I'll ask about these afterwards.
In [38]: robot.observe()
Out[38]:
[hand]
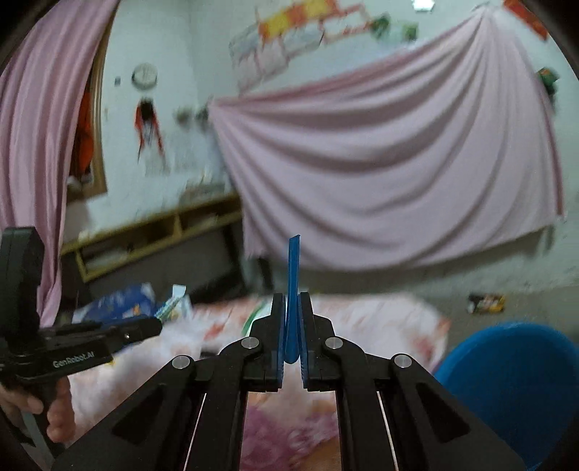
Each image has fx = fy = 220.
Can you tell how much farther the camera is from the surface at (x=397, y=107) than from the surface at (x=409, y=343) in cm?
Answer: approx. 54.0 cm
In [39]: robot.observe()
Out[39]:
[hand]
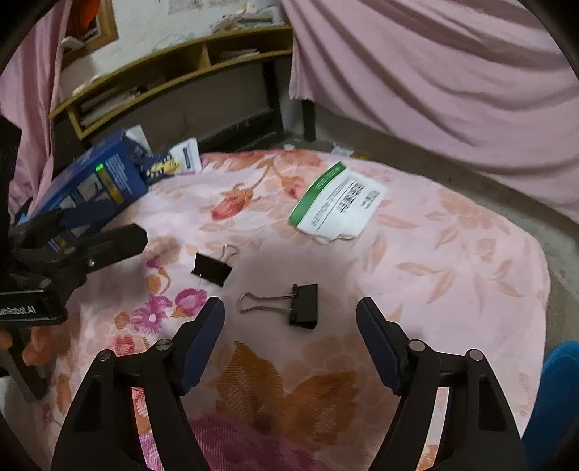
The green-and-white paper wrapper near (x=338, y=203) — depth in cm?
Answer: approx. 15.7 cm
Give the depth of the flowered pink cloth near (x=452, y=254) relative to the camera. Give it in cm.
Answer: approx. 13.1 cm
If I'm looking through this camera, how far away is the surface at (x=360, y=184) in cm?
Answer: approx. 16.7 cm
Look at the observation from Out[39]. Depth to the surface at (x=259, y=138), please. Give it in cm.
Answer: approx. 132.4 cm
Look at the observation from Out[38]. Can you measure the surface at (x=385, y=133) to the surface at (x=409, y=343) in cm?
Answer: approx. 91.1 cm
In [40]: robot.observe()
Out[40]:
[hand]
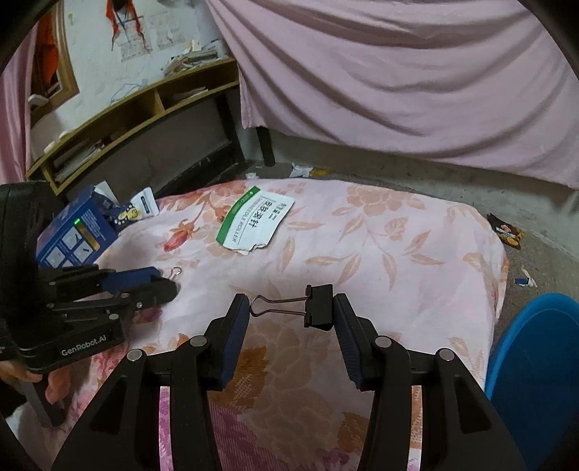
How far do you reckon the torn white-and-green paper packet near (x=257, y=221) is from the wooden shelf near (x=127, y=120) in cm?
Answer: approx. 102.9 cm
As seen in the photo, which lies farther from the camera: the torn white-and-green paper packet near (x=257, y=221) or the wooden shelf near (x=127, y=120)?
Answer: the wooden shelf
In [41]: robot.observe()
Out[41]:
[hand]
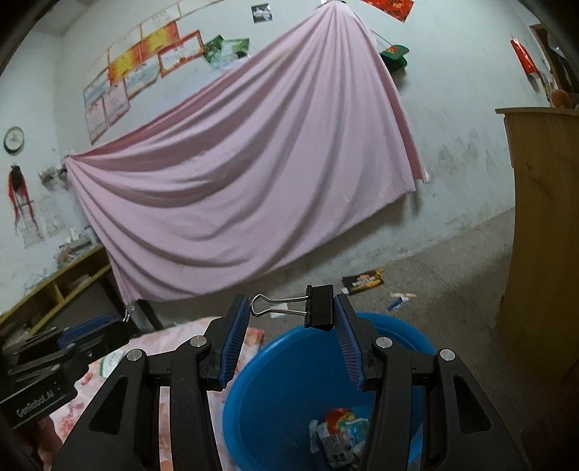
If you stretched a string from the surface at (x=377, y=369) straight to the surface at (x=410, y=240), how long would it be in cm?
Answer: approx. 125.1 cm
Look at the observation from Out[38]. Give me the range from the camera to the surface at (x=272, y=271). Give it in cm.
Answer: approx. 154.0 cm
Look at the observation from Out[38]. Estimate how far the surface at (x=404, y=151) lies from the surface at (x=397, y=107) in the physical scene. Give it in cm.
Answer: approx. 21.1 cm
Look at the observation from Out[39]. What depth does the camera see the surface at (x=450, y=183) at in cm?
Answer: approx. 80.2 cm
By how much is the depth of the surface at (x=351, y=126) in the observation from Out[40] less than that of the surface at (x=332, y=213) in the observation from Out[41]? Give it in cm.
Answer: 19.1 cm
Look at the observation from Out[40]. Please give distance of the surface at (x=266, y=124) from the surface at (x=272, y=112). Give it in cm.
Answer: approx. 11.8 cm
